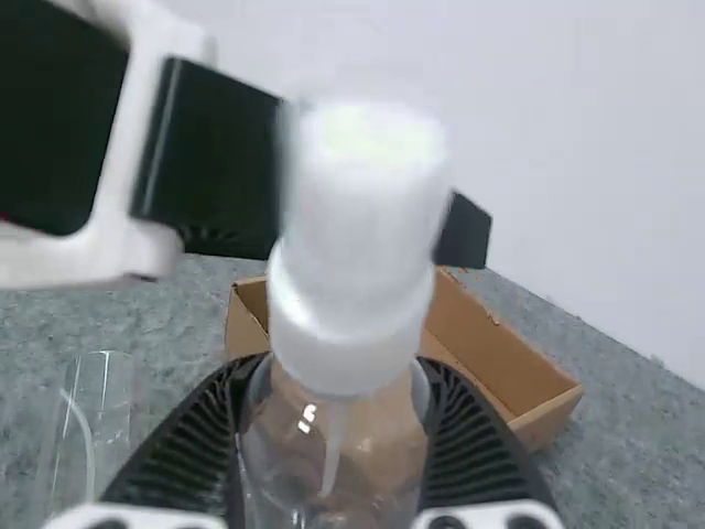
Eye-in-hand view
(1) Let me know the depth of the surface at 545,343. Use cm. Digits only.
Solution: 40
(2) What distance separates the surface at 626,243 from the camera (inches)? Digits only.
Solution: 16
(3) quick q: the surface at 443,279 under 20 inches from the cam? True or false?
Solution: True.
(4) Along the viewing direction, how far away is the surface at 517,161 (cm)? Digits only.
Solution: 45
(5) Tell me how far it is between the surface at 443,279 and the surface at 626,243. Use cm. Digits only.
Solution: 17
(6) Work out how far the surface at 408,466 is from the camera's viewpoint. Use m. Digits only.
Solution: 0.10
